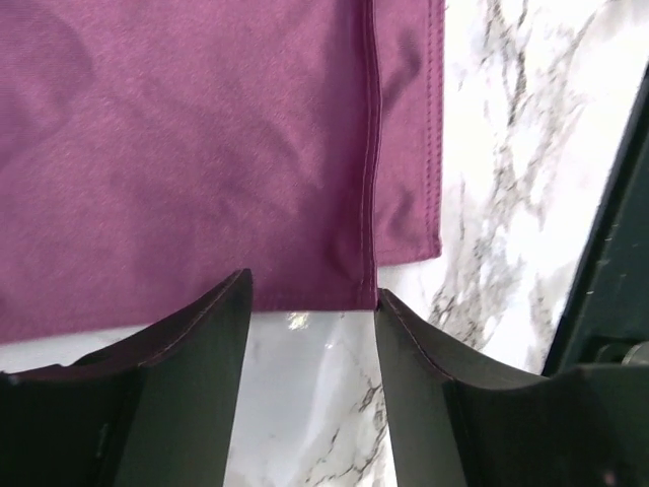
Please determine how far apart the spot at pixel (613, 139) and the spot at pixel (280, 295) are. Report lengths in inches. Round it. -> 7
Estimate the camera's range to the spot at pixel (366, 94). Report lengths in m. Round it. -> 0.15
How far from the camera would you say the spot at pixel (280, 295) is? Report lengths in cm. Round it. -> 17
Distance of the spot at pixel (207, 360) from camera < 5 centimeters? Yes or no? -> no
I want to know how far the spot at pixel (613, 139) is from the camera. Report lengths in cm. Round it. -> 20
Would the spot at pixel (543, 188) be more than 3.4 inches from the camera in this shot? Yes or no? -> yes
